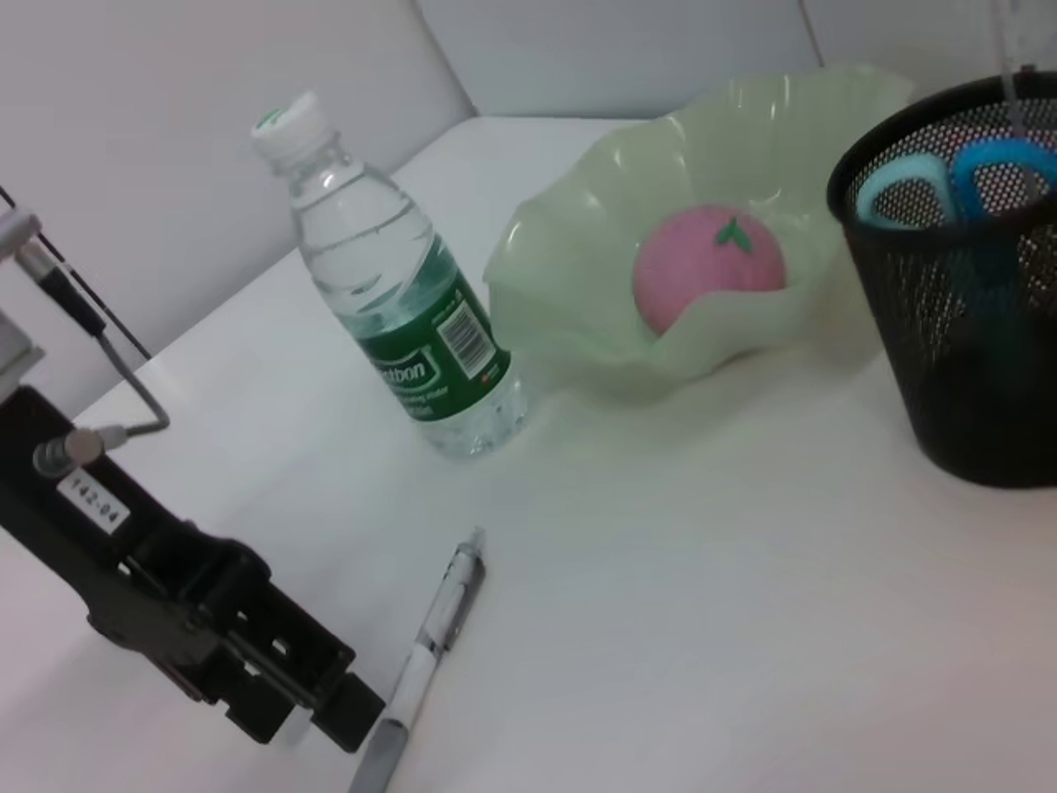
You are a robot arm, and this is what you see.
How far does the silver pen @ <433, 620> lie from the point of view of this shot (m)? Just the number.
0.396
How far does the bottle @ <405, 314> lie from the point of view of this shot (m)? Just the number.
0.437
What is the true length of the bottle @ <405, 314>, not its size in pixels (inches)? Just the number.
7.0
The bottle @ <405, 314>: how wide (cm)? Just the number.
5.8
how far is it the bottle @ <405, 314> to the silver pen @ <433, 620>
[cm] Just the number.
13.2
